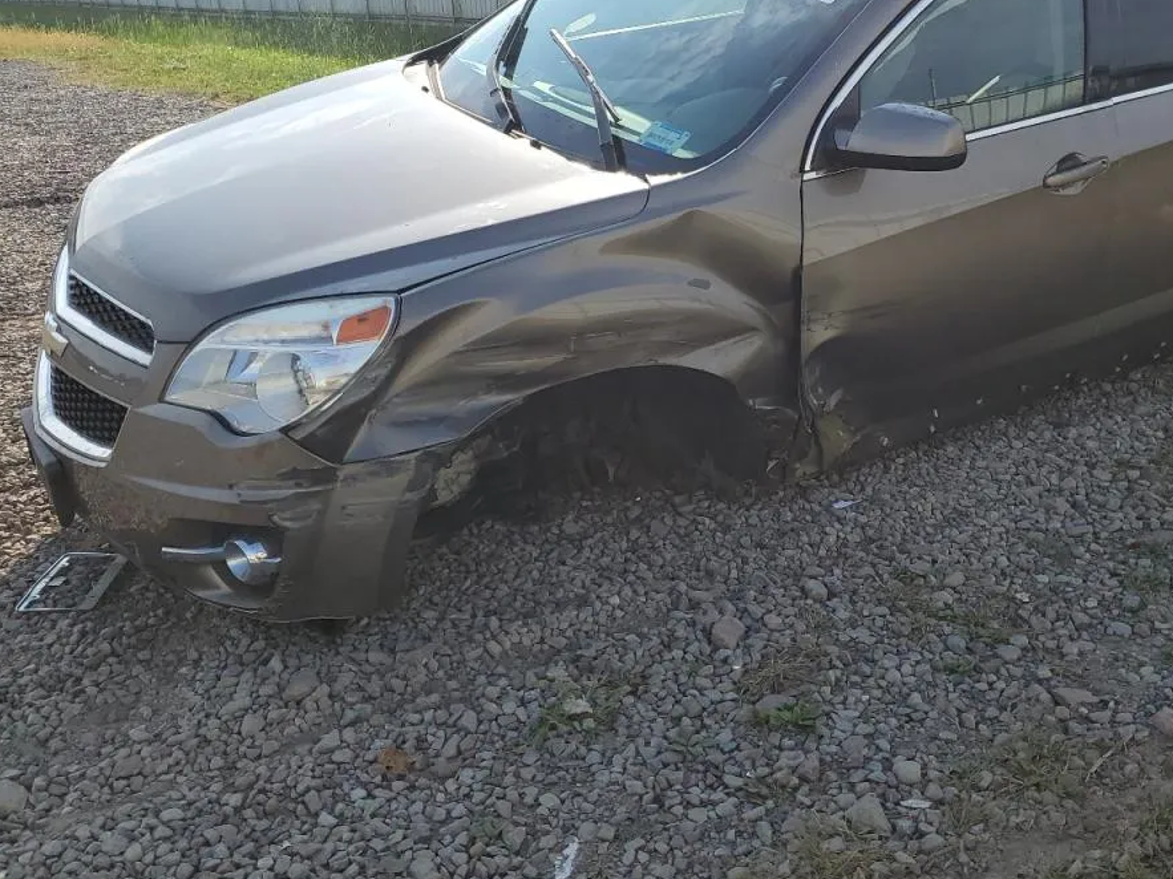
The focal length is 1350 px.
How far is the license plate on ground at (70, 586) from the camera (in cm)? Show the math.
Edges: (15, 611), (126, 560)
Actual span ≈ 32.7 cm
Apparent span = √((126 - 15)² + (611 - 560)²) = 122 px
Distance = focal length × actual span / apparent span = 1350 × 32.7 / 122 = 361.8 cm
